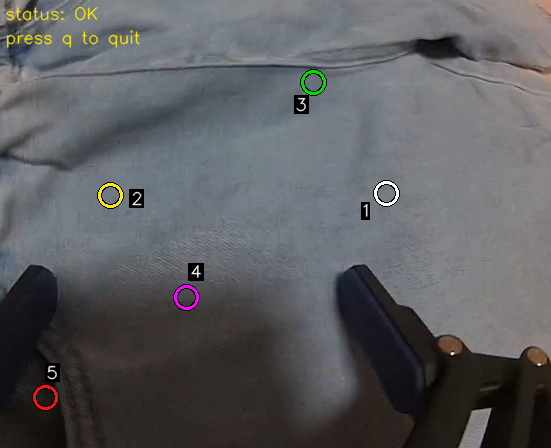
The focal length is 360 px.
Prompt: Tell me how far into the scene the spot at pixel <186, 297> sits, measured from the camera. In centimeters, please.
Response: 10.7 centimetres

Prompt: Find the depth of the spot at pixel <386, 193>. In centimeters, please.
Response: 13.5 centimetres

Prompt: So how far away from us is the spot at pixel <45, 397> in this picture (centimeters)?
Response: 8.4 centimetres

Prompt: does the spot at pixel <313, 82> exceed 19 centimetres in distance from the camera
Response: No

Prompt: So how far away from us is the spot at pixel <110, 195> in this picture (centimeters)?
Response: 11.1 centimetres

